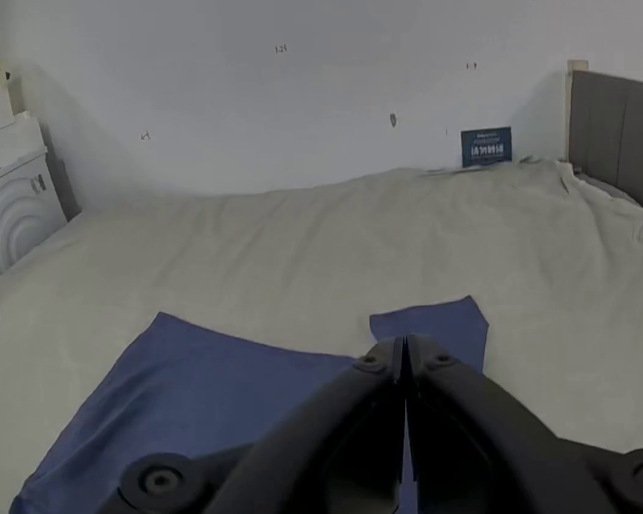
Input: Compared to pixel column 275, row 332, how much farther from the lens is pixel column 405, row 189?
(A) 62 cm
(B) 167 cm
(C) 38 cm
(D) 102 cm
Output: (C) 38 cm
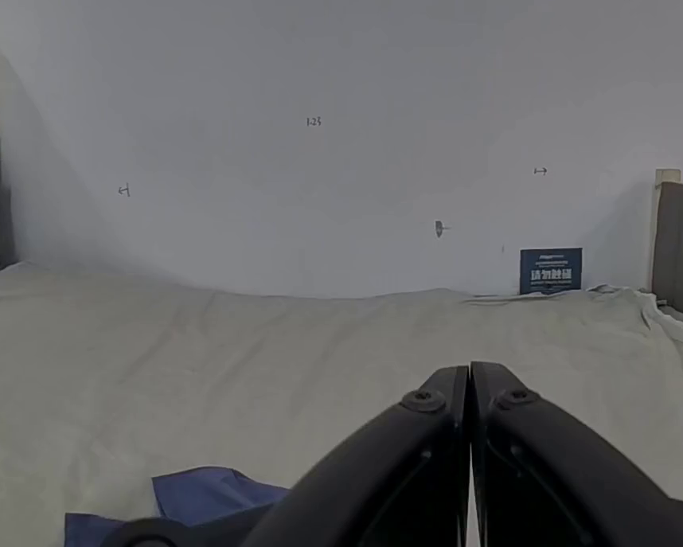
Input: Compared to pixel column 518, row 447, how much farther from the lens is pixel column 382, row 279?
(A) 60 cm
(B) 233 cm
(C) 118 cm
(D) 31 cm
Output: (C) 118 cm
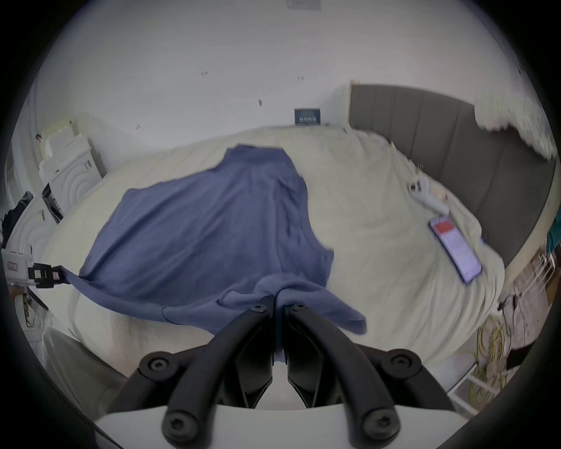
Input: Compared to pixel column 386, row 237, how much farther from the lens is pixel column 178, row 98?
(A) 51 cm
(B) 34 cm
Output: (A) 51 cm
